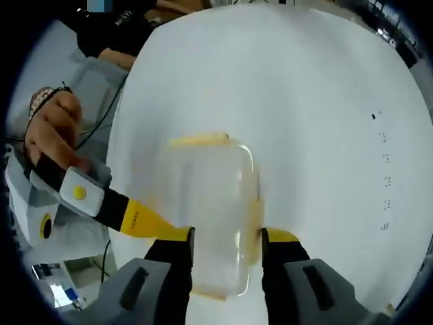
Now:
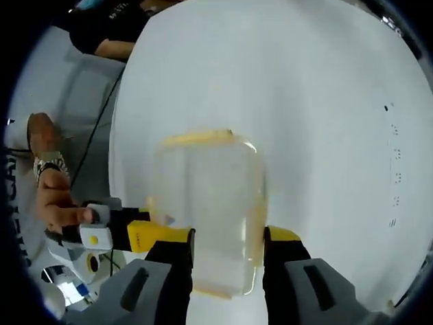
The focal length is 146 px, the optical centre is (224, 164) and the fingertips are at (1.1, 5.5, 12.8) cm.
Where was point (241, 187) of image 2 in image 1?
[236, 188]
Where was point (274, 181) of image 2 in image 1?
[268, 183]
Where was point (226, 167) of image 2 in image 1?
[223, 168]
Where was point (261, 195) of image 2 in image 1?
[255, 196]
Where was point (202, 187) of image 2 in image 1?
[200, 187]
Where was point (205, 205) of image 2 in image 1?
[202, 205]
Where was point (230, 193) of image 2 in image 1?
[227, 193]
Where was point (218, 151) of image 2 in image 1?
[215, 153]
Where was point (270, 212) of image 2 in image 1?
[266, 214]
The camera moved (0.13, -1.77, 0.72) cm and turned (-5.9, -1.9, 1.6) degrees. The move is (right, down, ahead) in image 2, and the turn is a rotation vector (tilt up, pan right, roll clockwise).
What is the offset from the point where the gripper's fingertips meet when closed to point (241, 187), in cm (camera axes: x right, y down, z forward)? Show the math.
Match in image 1: (236, 188)
Lens distortion: small
With the camera's turn undone = (236, 188) rotated by (5.9, 1.9, -1.6) degrees = (241, 172)
Shift in y = 172 - 187 = -15 px
Pixels from centre = 172 - 164 = 8 px
Depth = (focal length * move down - pixels from centre * move ahead) / shift = (146 * (-1.77) - 8 * 0.72) / (-15) = (-258.42 - 5.76) / (-15) = -264.18 / (-15) = 17.6 cm
Right of the camera = (x - centre x) * depth / focal length = (241 - 224) * 17.6 / 146 = 2.0 cm
Down from the camera = (y - centre y) * depth / focal length = (187 - 164) * 17.6 / 146 = 2.8 cm
Offset = (right, down, depth) - fingertips = (2.0, 2.8, 17.6) - (1.1, 5.5, 12.8) = (0.9, -2.7, 4.8) cm
Between the fingers? no
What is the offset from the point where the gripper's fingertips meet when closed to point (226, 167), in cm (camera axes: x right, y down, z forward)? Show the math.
Match in image 1: (223, 168)
Lens distortion: small
With the camera's turn undone = (223, 168) rotated by (5.9, 1.9, -1.6) degrees = (228, 153)
Shift in y = 153 - 167 = -14 px
Pixels from centre = 153 - 164 = -11 px
Depth = (focal length * move down - pixels from centre * move ahead) / shift = (146 * (-1.77) - (-11) * 0.72) / (-14) = (-258.42 - (-7.92)) / (-14) = -250.5 / (-14) = 17.9 cm
Right of the camera = (x - centre x) * depth / focal length = (226 - 224) * 17.9 / 146 = 0.2 cm
Down from the camera = (y - centre y) * depth / focal length = (167 - 164) * 17.9 / 146 = 0.4 cm
Offset = (right, down, depth) - fingertips = (0.2, 0.4, 17.9) - (1.1, 5.5, 12.8) = (-0.9, -5.1, 5.1) cm
Between the fingers? no
